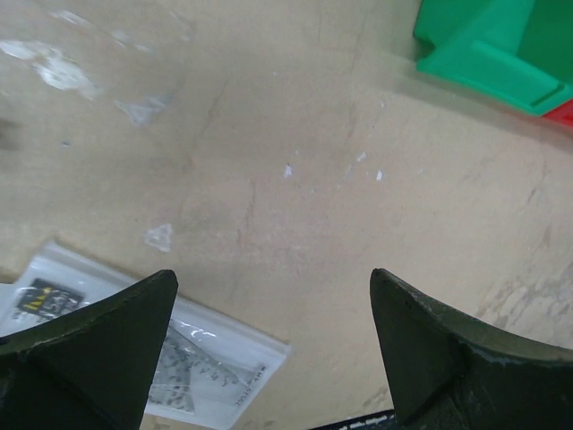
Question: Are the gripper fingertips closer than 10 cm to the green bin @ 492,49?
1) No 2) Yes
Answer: 1) No

